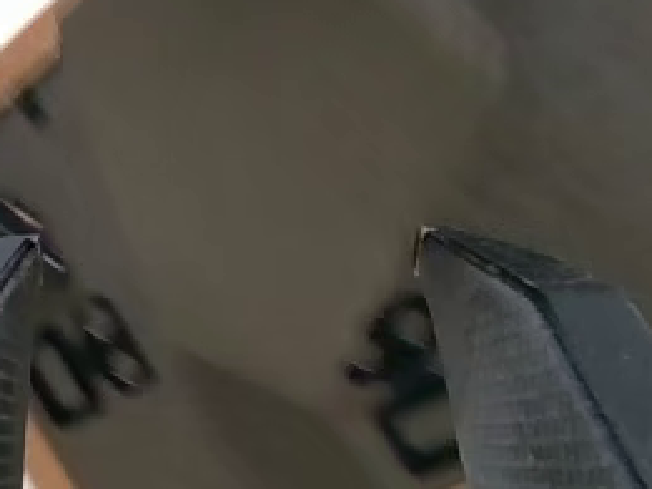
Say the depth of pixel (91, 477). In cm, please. 21.4
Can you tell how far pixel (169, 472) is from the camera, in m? 0.206
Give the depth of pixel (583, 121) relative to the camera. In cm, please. 15.4
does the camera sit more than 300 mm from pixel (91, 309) No.
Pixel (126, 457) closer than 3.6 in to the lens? No.
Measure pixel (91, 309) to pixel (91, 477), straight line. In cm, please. 4.1
